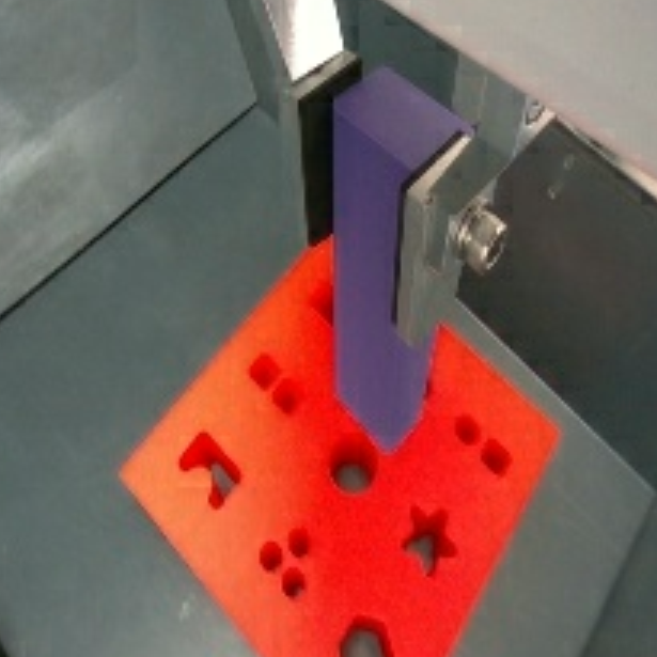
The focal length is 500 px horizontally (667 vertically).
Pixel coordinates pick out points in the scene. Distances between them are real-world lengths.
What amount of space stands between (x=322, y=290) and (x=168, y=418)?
5.67 inches

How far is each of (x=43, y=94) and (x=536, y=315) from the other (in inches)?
18.28

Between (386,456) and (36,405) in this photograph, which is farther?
(36,405)

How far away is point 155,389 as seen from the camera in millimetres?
434

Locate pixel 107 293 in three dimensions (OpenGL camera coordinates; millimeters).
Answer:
(-205, 24, -473)

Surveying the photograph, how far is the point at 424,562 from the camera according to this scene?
36.5cm

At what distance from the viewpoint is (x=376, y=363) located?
0.178 m

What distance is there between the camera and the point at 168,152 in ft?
1.722

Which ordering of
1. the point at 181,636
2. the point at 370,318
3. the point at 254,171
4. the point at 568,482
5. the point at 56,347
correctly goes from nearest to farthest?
the point at 370,318
the point at 181,636
the point at 568,482
the point at 56,347
the point at 254,171

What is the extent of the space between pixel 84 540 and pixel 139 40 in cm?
35.8

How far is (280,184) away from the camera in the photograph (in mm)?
529

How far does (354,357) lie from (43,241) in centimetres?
39.5

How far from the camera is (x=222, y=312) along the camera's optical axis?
0.467 metres

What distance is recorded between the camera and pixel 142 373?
44.0 cm

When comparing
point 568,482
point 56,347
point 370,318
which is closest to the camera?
point 370,318

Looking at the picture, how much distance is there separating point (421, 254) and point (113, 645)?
0.343m

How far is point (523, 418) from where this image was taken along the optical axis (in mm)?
374

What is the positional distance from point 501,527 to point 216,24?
47.1cm

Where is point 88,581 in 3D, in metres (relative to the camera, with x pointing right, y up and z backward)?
(-0.178, -0.141, -0.371)

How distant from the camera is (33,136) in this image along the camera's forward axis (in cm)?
46.4

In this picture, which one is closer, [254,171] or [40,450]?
[40,450]

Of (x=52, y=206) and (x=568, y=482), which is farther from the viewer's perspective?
(x=52, y=206)

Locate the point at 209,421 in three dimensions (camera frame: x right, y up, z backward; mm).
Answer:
(-87, -51, -369)
